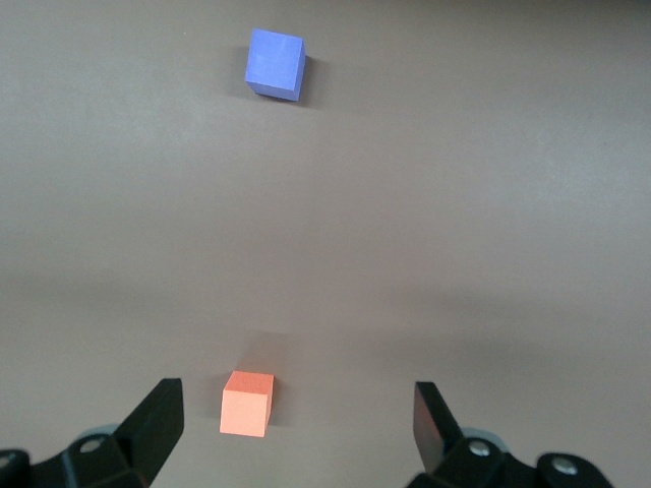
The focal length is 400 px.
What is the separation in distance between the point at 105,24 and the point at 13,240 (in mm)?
321

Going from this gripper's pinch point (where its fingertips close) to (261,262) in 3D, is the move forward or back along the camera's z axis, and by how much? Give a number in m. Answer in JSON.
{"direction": "forward", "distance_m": 0.389}

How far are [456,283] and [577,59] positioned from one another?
13.16 inches

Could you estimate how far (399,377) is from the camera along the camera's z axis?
57.9 centimetres

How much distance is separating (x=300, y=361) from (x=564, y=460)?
504 mm

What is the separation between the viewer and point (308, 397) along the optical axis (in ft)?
1.917

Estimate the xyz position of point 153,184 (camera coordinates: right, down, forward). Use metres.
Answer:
(-0.239, -0.083, 0.536)

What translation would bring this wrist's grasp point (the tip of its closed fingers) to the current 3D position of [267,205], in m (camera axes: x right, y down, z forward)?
(-0.073, -0.114, 0.376)

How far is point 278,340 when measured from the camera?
0.570 m

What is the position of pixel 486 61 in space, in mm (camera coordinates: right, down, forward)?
(208, -241, 511)

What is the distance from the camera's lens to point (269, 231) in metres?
0.545

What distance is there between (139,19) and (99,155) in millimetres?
184

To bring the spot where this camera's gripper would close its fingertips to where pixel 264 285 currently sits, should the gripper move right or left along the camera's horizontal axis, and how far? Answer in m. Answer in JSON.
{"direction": "left", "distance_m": 0.078}

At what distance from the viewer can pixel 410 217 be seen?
54.2cm

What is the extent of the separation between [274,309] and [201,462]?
10.75 inches

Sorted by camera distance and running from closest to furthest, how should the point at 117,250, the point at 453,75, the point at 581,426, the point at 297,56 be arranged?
the point at 297,56, the point at 453,75, the point at 117,250, the point at 581,426

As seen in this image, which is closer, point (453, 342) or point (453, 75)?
point (453, 75)

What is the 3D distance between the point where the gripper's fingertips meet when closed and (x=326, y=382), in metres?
0.441

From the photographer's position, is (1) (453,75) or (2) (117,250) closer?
(1) (453,75)

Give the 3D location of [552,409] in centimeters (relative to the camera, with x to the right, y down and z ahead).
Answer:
(33.8, 24.6, 58.6)

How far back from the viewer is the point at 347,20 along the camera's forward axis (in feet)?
1.654

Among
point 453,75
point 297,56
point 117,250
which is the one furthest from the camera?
point 117,250

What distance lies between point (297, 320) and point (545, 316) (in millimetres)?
358

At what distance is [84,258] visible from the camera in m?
0.551

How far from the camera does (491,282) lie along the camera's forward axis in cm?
55.7

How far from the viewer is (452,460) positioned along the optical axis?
0.103 meters
